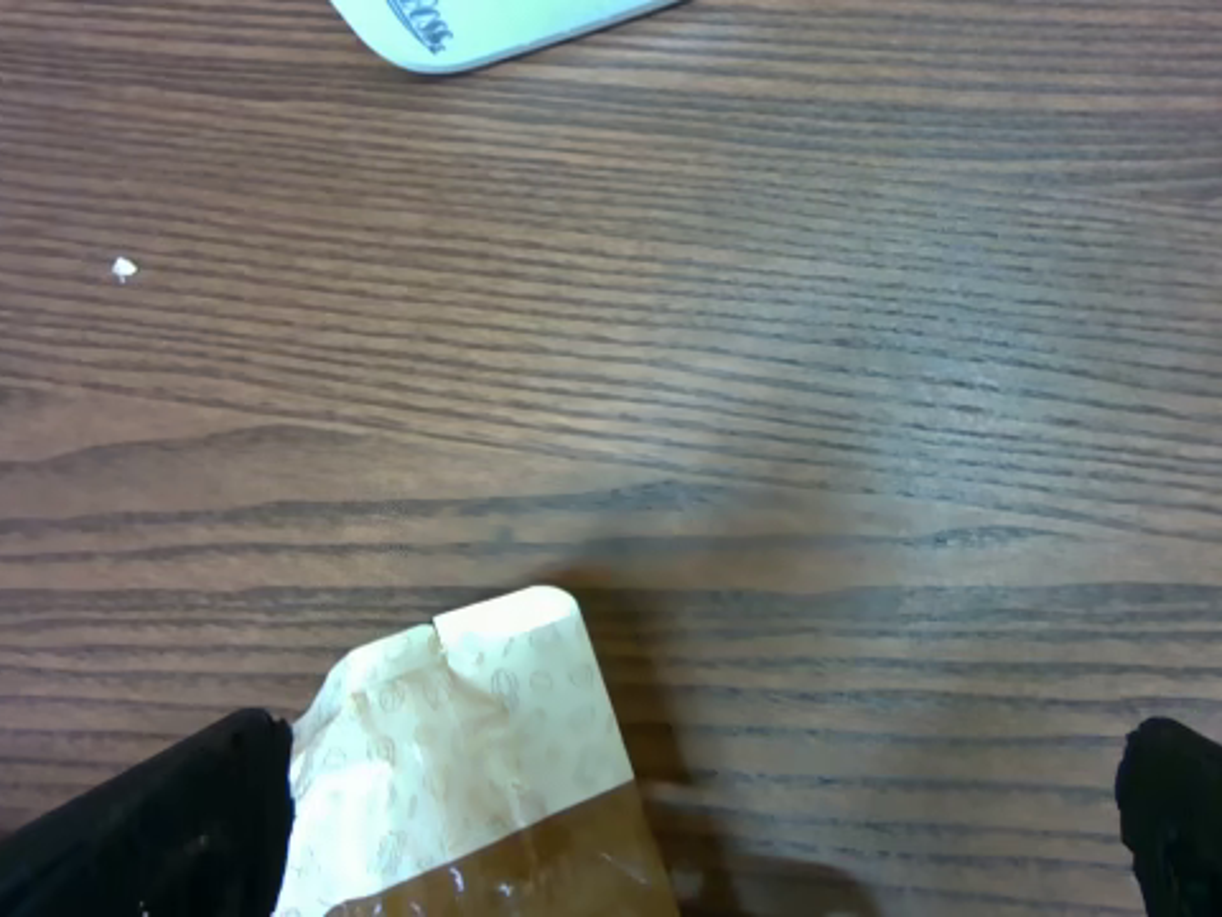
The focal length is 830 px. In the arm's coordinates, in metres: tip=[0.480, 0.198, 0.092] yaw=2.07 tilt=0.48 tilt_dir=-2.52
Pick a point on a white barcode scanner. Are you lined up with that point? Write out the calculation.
White barcode scanner: at (436, 36)
Where the gripper would land: (754, 626)
Gap right in the image ≈ -0.074 m
Gap up in the image ≈ 0.136 m
Image right, in the arm's axes = (cos(yaw), sin(yaw)) = (cos(2.07), sin(2.07)) = (-0.479, 0.878)
Image up, in the arm's axes = (-sin(yaw), cos(yaw)) = (-0.878, -0.479)
Move = gap right × image right + gap up × image up = -0.074 × (-0.479, 0.878) + 0.136 × (-0.878, -0.479) = (-0.084, -0.130) m
Target = tip + move = (0.480, 0.198) + (-0.084, -0.130) = (0.396, 0.068) m
Distance to move = √((-0.084)² + (-0.130)²) = 0.155 m
Lined up (within 0.02 m)? 0.155 ≥ 0.02, so no
